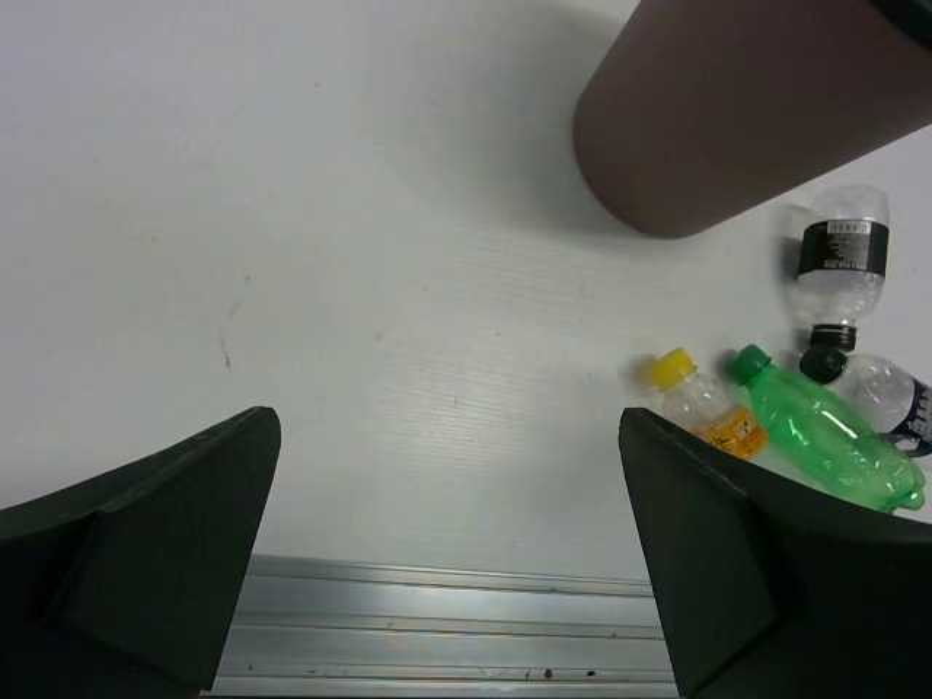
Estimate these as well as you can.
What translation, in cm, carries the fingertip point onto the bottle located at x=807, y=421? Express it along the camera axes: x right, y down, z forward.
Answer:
25.7, 3.1, 27.0
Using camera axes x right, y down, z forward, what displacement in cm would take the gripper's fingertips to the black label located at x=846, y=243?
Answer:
30.3, -10.6, 29.5
